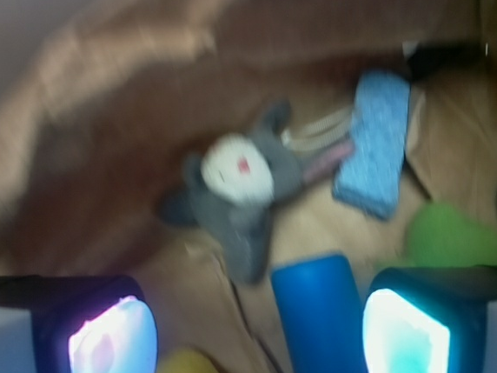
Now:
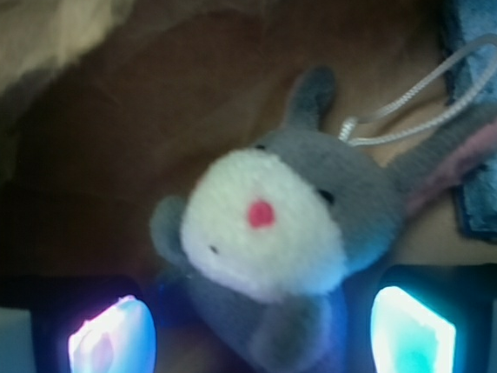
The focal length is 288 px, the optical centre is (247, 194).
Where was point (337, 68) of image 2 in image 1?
[293, 100]
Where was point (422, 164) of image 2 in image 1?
[313, 159]
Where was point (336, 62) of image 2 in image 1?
[294, 97]
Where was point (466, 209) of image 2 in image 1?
[335, 185]
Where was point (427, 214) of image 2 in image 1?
[320, 186]
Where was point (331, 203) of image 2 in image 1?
[272, 166]
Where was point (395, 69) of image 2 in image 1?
[324, 107]
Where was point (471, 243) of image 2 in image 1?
[337, 203]
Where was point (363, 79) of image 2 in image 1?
[306, 109]
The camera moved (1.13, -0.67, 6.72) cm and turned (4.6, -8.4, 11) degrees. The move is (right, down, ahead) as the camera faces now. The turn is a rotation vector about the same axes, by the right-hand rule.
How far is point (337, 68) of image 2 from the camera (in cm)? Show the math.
Same point in image 1: (293, 100)
Lens distortion: small
Without the rotation = (293, 100) rotated by (-4.6, 8.4, -11) degrees = (319, 111)
Shift in y = 111 − 68 = 43 px
Pixels from centre = 111 − 194 = -83 px
Depth = (focal length × move down − pixels from centre × move ahead) / shift = (288 × (-0.67) − (-83) × 6.72) / 43 = (-192.96 − (-557.76)) / 43 = 364.8 / 43 = 8.5 cm
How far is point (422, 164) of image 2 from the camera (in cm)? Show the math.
Same point in image 1: (313, 159)
Lens distortion: too large to triangulate
Depth by eye ≈ 5.1 cm
